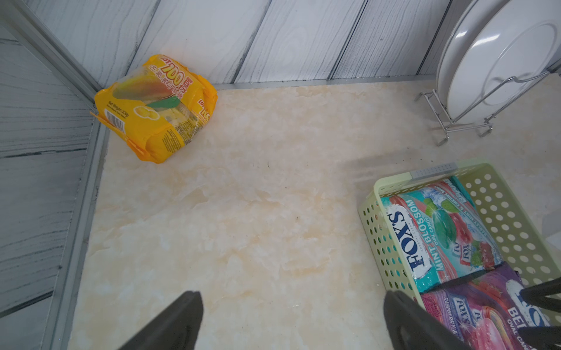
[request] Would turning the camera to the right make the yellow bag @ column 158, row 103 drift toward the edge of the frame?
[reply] yes
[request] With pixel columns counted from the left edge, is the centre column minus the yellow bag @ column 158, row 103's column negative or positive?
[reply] positive
